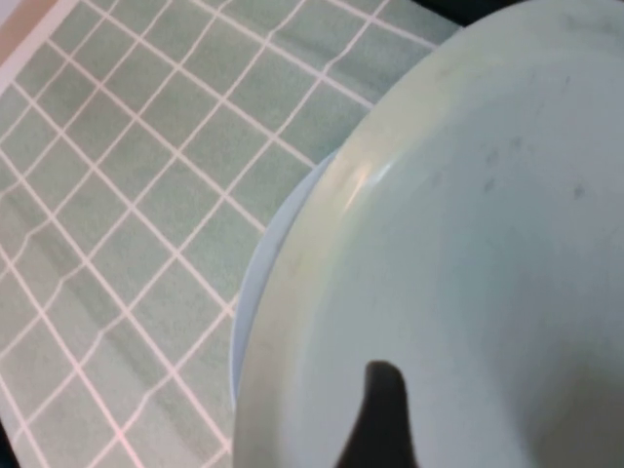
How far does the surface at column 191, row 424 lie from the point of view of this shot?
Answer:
28.9 centimeters
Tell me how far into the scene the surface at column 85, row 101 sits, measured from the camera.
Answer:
41.3 centimeters
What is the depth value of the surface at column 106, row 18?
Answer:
43.8 centimeters
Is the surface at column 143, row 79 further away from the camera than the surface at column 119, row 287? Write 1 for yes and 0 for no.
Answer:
1
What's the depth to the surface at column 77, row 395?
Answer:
32.4 centimeters
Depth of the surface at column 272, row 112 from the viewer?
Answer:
33.9 centimeters
